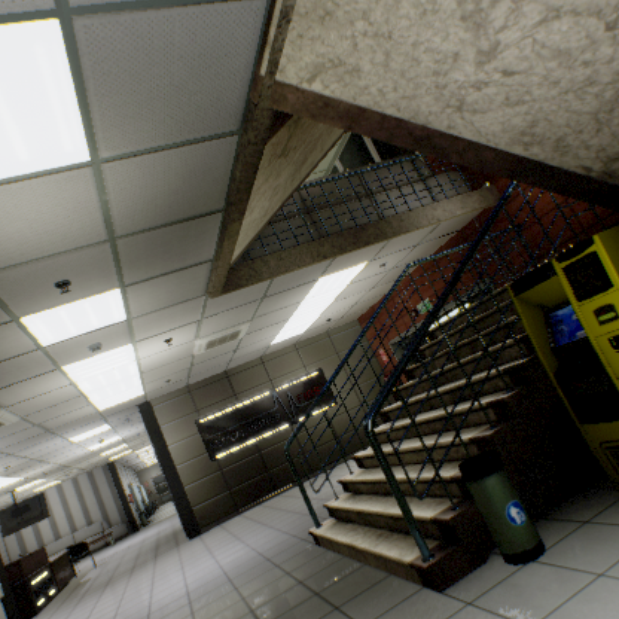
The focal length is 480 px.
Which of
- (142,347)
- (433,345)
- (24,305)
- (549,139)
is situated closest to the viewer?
(549,139)

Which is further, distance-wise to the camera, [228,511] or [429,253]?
[228,511]

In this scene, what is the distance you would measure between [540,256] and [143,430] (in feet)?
43.4

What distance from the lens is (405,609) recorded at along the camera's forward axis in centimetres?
292

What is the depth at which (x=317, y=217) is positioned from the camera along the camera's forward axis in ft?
23.6

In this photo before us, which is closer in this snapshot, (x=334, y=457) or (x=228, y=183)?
(x=228, y=183)

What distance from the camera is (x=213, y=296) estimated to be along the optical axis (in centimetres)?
598

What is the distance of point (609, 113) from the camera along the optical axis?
9.48ft

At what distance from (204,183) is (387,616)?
329 centimetres

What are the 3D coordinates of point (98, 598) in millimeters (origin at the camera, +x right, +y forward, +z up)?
(-3743, 7977, -5137)

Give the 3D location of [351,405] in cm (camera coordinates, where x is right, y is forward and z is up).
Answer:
(109, 1244, -255)

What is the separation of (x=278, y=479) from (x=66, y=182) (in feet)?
31.6

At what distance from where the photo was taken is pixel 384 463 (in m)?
3.20

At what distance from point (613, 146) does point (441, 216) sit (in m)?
4.33

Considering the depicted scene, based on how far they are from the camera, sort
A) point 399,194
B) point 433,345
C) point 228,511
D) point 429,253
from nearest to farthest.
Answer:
point 433,345
point 399,194
point 429,253
point 228,511

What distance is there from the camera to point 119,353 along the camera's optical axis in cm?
670

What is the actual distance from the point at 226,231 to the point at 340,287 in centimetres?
471

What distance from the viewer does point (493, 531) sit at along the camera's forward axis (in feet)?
9.73

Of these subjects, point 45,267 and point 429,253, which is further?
point 429,253

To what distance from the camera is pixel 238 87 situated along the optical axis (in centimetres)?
294

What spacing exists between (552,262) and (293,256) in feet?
12.5

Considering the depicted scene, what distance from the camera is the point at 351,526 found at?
4.73 m

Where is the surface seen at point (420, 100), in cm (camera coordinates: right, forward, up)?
(65, 293, 123)
